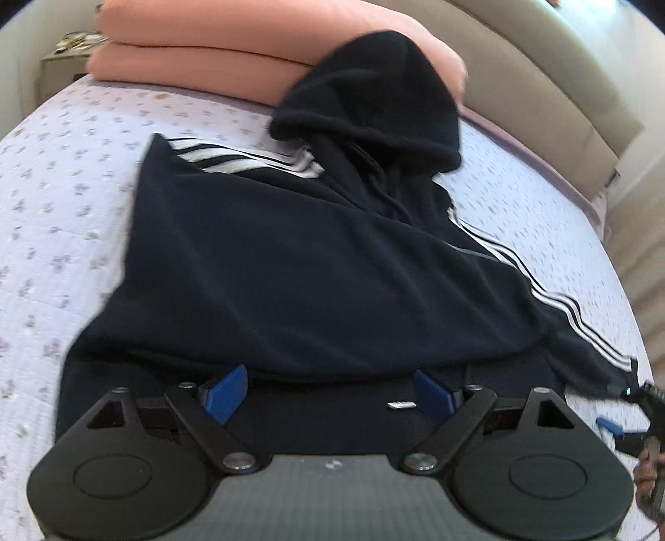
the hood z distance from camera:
0.332 meters.
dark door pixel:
No dark door in view.
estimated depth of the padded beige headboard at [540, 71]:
0.712 meters.
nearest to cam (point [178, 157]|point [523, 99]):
Point [178, 157].
